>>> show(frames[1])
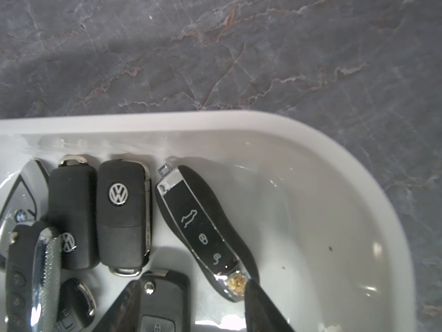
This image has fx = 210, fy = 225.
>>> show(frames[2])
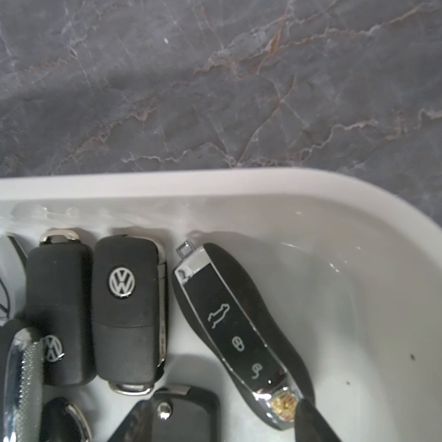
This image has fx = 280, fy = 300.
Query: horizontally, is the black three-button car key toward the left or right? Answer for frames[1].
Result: left
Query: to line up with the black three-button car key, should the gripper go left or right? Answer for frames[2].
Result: left
